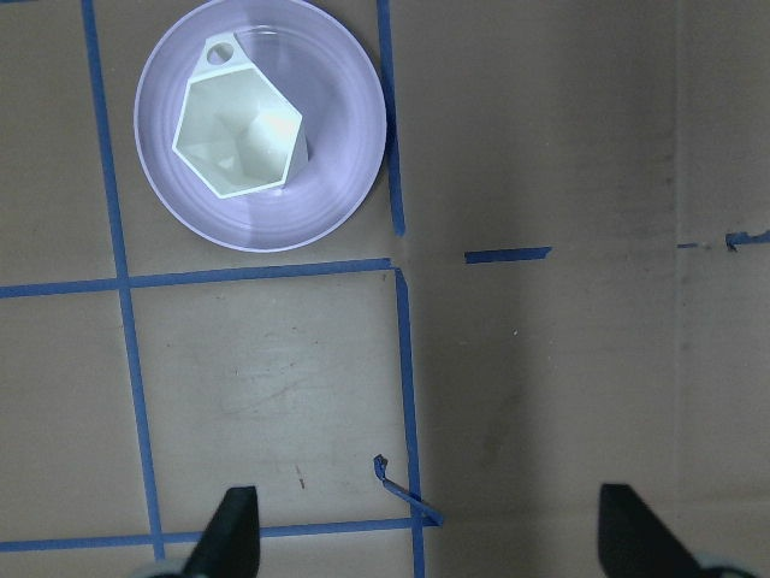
sideways and up-down fingertip shift to the pale lavender plate seen at (x=301, y=47): 83 millimeters to the left, then 222 millimeters up
fingertips to the pale lavender plate seen at (x=301, y=47) along approach axis: 312 millimeters
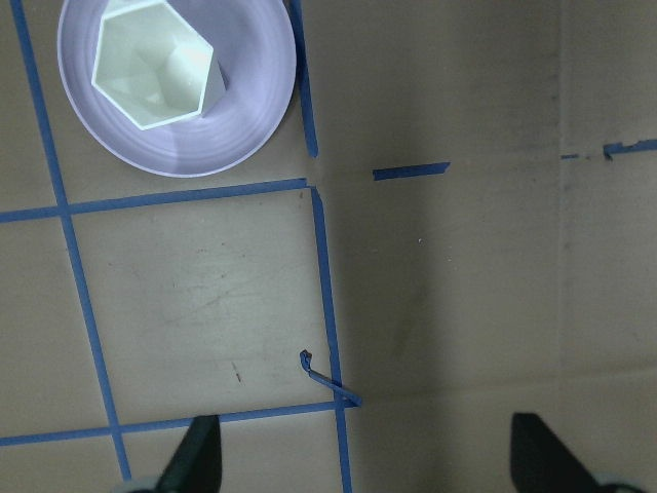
sideways and up-down fingertip shift to the pale lavender plate seen at (x=249, y=33): 84 millimeters to the left, then 217 millimeters up
fingertips to the pale lavender plate seen at (x=249, y=33) along approach axis: 277 millimeters
